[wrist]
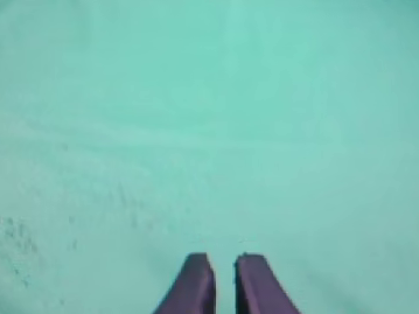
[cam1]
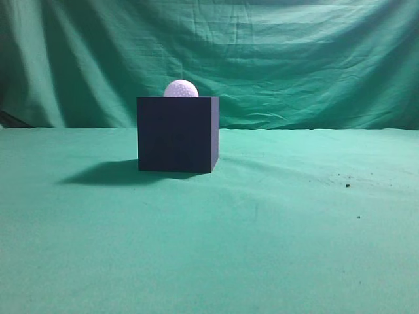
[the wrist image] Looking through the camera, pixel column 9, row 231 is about 0.32 m away.
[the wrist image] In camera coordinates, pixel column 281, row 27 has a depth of 0.50 m.
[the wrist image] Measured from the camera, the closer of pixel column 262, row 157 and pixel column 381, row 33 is pixel column 262, row 157.
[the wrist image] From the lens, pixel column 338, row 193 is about 0.33 m away.
